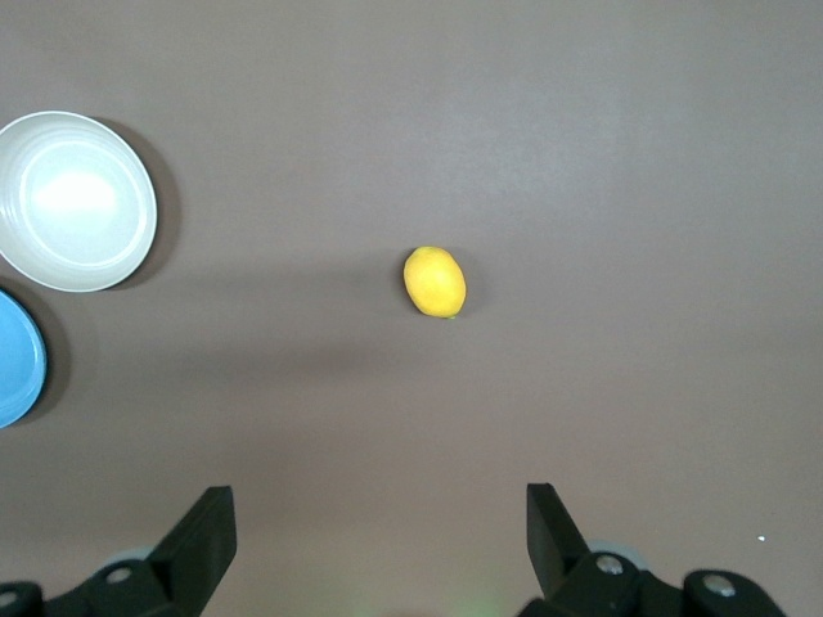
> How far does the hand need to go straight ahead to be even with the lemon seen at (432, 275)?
The along-axis distance from the fingertips to the lemon seen at (432, 275) works out to 39.0 cm.
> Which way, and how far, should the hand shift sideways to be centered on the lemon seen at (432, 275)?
The horizontal offset in the image from the tool tip to the lemon seen at (432, 275) is 3.4 cm to the right.
